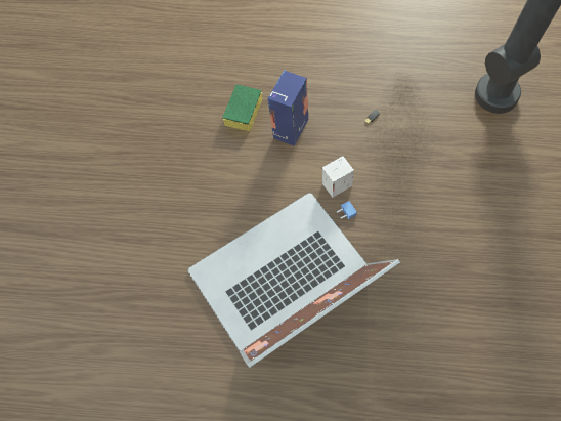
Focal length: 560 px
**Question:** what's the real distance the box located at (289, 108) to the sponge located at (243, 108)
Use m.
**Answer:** Approximately 0.20 m

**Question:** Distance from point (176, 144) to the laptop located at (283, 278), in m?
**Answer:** Approximately 0.47 m

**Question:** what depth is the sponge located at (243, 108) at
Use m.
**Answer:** Approximately 1.50 m

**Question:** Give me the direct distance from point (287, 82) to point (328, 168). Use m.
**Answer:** Approximately 0.23 m

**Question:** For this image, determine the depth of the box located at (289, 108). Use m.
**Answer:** Approximately 1.33 m

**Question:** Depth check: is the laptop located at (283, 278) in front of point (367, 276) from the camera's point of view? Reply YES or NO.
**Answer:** NO

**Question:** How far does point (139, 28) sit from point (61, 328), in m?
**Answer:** Approximately 0.89 m

